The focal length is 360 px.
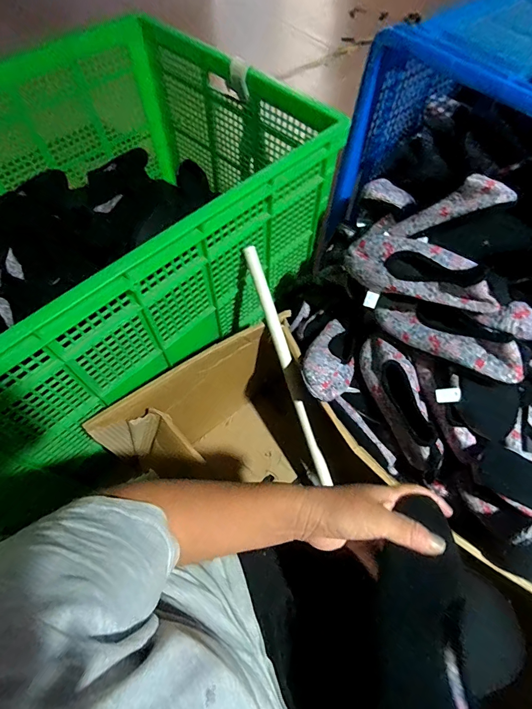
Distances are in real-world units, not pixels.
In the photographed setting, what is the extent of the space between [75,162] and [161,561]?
1043 mm

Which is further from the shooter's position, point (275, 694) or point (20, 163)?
point (20, 163)

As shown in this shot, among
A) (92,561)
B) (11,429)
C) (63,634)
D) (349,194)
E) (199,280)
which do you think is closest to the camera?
(63,634)

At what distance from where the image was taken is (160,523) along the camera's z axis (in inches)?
13.41

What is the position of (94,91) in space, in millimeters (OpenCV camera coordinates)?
(-430, -660, 913)

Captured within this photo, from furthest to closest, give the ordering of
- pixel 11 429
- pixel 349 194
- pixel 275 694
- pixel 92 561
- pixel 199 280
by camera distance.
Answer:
pixel 349 194 > pixel 199 280 > pixel 11 429 > pixel 275 694 > pixel 92 561

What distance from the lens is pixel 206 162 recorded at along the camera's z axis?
1.078 metres

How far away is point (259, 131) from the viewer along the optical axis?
851mm

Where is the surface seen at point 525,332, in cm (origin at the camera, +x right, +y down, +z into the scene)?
(38.7, -3.3, 54.4)

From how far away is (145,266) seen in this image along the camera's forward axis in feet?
1.712

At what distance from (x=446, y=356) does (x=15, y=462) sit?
2.383 feet

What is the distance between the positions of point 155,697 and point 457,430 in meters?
0.523

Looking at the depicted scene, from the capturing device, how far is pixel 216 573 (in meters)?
0.420

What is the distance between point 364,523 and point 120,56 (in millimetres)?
1171

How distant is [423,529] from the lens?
0.331 m

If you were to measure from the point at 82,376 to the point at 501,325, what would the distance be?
2.181 feet

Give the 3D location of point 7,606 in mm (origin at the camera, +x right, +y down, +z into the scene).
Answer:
(-123, 120, 173)

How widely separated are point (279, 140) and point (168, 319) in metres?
0.524

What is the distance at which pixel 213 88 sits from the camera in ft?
2.842

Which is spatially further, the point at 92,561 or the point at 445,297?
the point at 445,297

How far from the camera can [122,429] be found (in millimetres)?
700

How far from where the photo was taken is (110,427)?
673 millimetres

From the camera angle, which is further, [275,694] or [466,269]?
[466,269]
